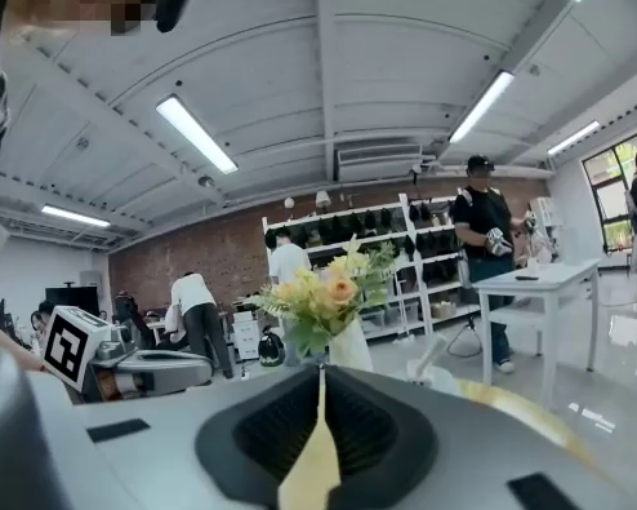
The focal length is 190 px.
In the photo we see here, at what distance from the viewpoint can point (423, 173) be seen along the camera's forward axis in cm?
316.7

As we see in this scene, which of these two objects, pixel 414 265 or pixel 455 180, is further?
pixel 455 180

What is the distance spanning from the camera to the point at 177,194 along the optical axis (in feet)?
9.956

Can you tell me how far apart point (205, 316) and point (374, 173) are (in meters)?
3.318

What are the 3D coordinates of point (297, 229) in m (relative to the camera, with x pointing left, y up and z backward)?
(0.296, 0.360, -2.680)

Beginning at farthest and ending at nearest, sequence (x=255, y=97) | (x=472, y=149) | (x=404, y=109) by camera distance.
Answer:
(x=472, y=149)
(x=404, y=109)
(x=255, y=97)

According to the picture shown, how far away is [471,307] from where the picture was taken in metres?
2.465

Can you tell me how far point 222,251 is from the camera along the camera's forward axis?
3.421m

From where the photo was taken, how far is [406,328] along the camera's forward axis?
230.1cm

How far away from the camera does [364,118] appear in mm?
2233

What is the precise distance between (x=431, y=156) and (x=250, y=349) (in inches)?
171.49

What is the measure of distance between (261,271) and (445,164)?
406.5 centimetres

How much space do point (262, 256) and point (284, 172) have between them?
1497mm

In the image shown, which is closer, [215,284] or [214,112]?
[214,112]

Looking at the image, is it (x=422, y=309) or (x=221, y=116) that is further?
(x=422, y=309)

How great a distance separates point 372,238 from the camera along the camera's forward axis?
2.566m

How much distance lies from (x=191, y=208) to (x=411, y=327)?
173.65 inches

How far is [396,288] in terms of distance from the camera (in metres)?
2.429

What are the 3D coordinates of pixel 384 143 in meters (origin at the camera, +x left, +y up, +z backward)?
(-0.954, 1.644, -2.566)

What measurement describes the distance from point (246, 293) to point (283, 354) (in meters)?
1.329

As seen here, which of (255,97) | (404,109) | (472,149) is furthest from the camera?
(472,149)

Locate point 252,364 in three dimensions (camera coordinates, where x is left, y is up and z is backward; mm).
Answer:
(994, -1596, -2518)

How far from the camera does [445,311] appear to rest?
7.622 ft
